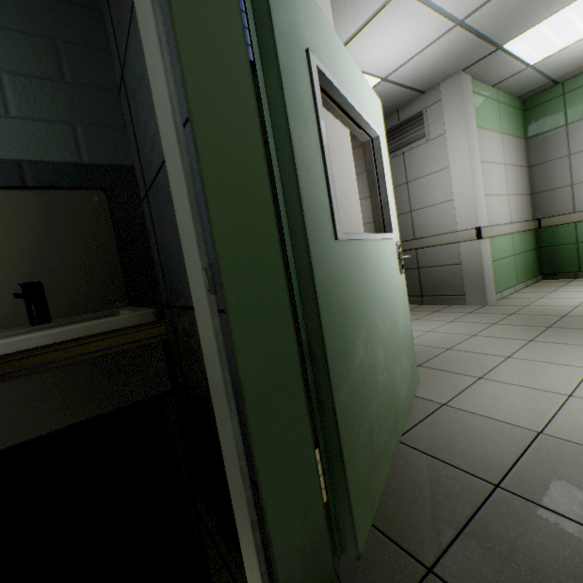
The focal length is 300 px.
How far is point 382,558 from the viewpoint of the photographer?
40.8 inches

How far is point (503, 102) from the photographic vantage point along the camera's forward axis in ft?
16.2

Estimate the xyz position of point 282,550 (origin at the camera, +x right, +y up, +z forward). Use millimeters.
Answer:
(-27, -733, 857)

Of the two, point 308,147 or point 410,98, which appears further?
point 410,98

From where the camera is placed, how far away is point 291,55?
0.96 m

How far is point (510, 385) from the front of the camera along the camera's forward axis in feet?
6.66

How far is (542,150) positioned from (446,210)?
2.53m

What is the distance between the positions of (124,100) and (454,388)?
254 centimetres

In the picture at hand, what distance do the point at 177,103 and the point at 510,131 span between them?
6.31m

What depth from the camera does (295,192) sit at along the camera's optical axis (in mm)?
922

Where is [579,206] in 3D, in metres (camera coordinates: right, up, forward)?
(4.89, 1.44, 5.07)

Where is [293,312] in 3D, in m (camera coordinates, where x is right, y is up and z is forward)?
(0.01, -0.07, 0.96)

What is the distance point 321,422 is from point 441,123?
197 inches

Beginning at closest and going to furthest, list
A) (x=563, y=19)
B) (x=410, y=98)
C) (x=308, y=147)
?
1. (x=308, y=147)
2. (x=563, y=19)
3. (x=410, y=98)

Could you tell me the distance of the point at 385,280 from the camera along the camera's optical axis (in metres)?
1.69

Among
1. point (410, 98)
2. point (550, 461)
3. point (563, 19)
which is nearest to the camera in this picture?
point (550, 461)

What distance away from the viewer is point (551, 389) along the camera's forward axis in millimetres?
1899

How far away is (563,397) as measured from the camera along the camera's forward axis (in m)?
1.79

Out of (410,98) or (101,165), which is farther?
(410,98)

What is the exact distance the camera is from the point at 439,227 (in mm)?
4770

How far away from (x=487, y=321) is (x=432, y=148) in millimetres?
2776

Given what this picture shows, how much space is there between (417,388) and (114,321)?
210cm

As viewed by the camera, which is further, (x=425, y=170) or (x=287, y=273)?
(x=425, y=170)
